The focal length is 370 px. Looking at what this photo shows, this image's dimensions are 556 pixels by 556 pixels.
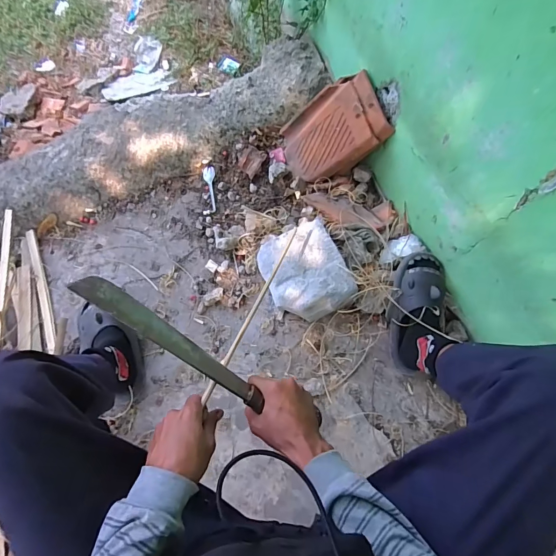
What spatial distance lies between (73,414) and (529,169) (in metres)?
0.755

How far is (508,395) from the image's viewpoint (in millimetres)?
421

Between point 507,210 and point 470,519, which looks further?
point 507,210

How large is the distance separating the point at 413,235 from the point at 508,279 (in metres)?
0.296

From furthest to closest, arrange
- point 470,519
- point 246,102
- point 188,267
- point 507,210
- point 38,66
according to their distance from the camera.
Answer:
point 38,66 > point 246,102 > point 188,267 > point 507,210 > point 470,519

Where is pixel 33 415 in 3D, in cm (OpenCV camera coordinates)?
(-26.6, 15.0, 40.1)

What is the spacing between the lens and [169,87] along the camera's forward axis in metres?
1.840

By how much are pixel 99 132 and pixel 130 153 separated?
123 mm

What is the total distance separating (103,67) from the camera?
2.028 meters

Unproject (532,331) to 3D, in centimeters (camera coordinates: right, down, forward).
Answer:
(48.9, 10.2, 70.7)

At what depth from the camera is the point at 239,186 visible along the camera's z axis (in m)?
1.126

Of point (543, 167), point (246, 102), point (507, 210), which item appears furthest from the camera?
point (246, 102)

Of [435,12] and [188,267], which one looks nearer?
[435,12]

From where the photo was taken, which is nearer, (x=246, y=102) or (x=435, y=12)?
(x=435, y=12)

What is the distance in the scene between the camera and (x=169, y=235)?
108.6cm

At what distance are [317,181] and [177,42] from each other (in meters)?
1.402

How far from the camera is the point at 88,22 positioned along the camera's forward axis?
7.315ft

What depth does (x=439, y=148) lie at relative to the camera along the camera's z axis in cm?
78.6

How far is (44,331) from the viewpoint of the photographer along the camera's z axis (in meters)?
0.961

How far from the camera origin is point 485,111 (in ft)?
2.087

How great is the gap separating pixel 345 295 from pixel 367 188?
388 millimetres

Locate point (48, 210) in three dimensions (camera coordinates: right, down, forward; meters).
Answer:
(-0.676, -0.200, 1.077)

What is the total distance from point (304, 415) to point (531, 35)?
618mm
